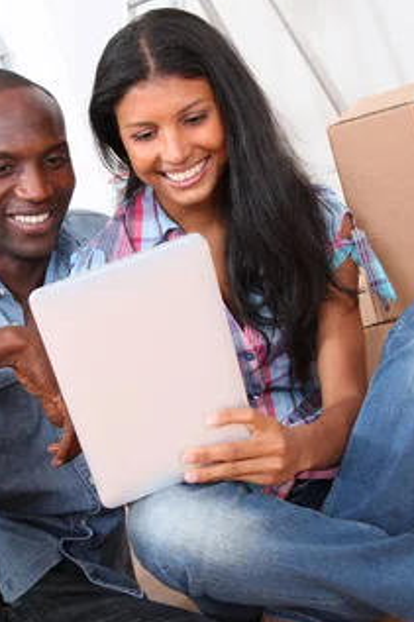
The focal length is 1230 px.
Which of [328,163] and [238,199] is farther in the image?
[328,163]

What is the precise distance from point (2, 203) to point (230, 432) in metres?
0.44

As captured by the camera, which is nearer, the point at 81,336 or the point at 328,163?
the point at 81,336

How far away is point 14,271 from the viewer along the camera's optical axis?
1.44 metres

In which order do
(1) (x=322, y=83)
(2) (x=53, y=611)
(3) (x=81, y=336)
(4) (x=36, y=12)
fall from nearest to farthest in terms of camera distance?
(3) (x=81, y=336), (2) (x=53, y=611), (1) (x=322, y=83), (4) (x=36, y=12)

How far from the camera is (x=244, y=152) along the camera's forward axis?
137 centimetres

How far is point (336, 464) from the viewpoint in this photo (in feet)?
4.40

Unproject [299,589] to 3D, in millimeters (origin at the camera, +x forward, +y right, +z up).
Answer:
(1215, 92, -278)

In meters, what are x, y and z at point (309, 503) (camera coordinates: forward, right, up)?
(1.37, 0.11, -0.22)

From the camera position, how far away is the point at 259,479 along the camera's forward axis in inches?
47.2

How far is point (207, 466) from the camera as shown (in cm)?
117

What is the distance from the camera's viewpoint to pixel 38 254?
1431mm

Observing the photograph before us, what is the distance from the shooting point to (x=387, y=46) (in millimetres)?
2801

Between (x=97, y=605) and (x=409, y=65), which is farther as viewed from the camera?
(x=409, y=65)

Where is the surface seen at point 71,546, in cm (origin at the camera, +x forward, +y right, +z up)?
(135, -15, -26)

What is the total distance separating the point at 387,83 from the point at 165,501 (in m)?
1.81

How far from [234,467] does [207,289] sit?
0.18 meters

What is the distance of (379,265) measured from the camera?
4.81 ft

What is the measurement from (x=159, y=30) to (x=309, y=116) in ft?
5.55

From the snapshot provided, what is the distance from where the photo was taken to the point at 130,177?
1459 millimetres

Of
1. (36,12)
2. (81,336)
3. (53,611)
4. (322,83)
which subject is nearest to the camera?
(81,336)

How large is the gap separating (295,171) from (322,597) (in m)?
0.48

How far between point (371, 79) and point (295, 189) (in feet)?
5.08
